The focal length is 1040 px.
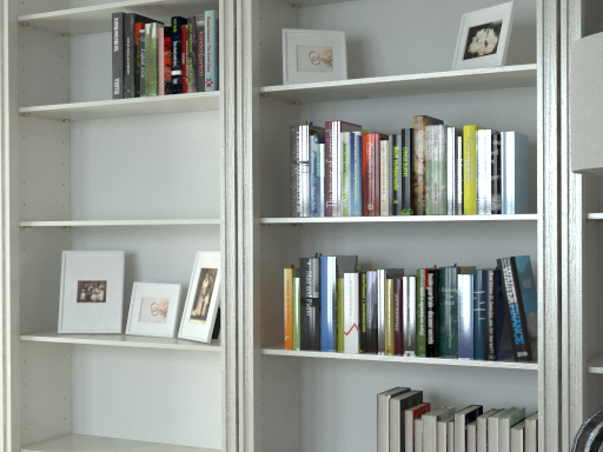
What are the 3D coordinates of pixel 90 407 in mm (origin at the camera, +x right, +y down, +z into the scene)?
(-808, 696, 3936)

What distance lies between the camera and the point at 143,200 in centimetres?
384

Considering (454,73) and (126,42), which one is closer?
(454,73)

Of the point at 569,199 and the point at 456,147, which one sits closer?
the point at 569,199

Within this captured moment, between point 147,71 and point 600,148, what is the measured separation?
5.69 ft

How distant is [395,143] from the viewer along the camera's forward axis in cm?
311

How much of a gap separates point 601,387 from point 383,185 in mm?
872

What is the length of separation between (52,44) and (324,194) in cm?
135

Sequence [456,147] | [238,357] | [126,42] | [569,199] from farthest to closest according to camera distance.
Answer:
[126,42] > [238,357] > [456,147] > [569,199]

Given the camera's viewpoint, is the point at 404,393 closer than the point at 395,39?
Yes

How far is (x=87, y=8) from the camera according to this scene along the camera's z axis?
11.6 feet

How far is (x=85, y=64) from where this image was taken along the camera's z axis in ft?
13.0

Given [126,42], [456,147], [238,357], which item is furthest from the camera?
[126,42]

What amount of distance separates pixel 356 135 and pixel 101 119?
1205 millimetres

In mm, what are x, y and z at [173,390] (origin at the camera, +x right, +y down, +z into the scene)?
(-466, 599, 3774)

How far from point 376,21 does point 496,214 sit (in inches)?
34.1

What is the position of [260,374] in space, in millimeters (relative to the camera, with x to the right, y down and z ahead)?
(-129, 471, 3298)

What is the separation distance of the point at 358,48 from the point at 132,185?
100 centimetres

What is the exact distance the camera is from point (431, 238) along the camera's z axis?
3366mm

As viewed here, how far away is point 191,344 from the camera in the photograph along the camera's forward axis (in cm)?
338

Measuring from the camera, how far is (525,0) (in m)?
3.24

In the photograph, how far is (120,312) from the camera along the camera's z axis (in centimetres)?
372

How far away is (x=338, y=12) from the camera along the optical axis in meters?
3.51
